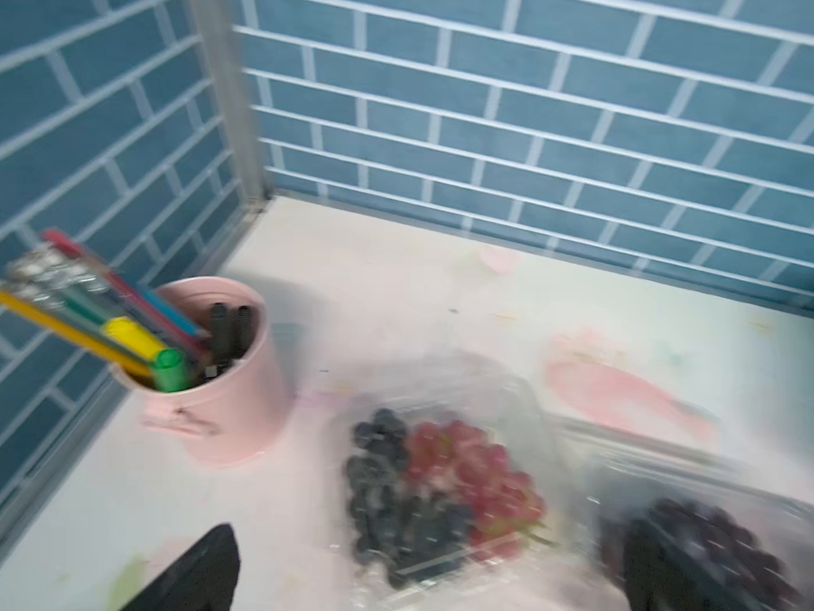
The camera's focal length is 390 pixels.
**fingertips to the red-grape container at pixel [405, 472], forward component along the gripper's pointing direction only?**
0.158 m.

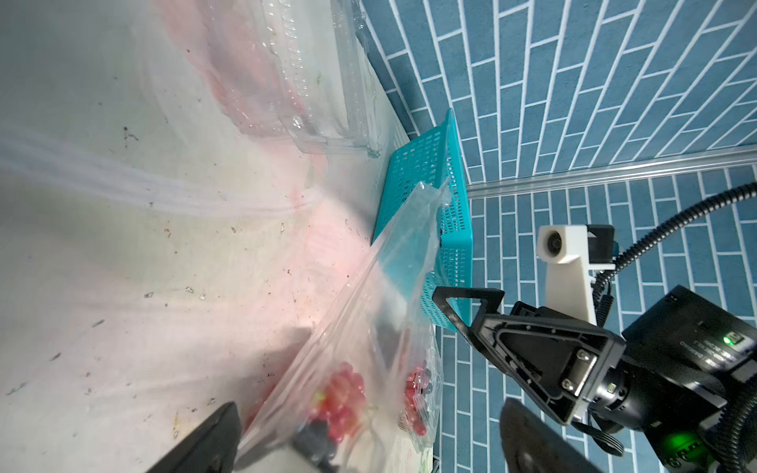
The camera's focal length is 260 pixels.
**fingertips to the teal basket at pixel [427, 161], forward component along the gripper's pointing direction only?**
0.332 m.

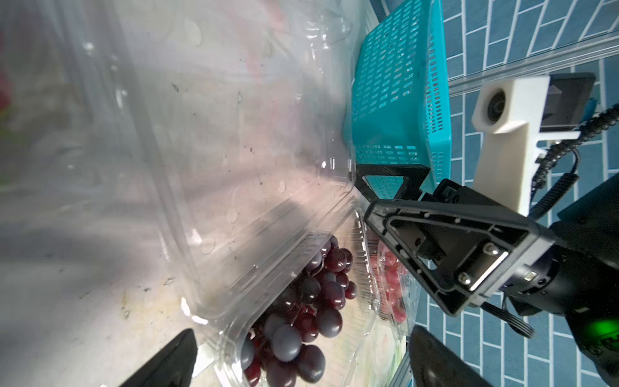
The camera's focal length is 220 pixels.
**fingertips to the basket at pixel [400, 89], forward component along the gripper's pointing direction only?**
0.198 m.

